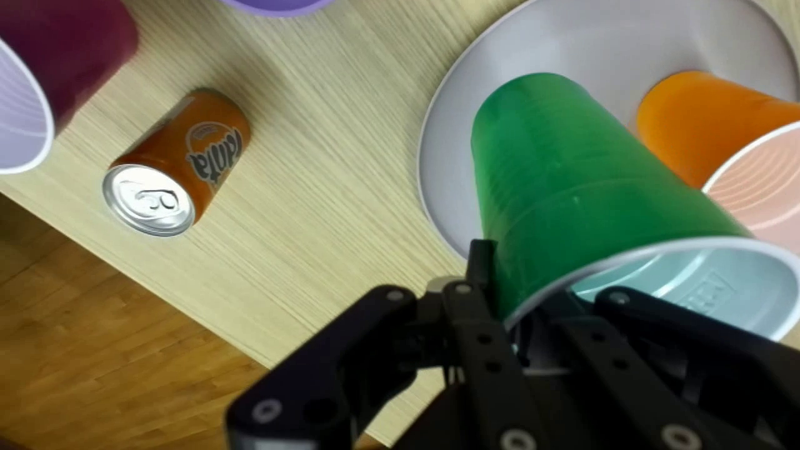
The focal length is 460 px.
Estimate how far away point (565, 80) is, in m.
0.215
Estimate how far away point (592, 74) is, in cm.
30.9
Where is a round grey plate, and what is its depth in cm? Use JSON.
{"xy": [615, 44], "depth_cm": 29.6}
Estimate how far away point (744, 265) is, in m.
0.147
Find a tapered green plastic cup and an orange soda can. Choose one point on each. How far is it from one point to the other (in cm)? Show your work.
Tapered green plastic cup: at (598, 224), depth ~ 12.1 cm
Orange soda can: at (165, 177), depth ~ 26.0 cm
Difference in the image plane ~ 18.9 cm
Depth difference = 26.0 - 12.1 = 13.9 cm
Straight-line distance = sqrt(difference in the image plane**2 + depth difference**2) = sqrt(18.9**2 + 13.9**2) = 23.5 cm
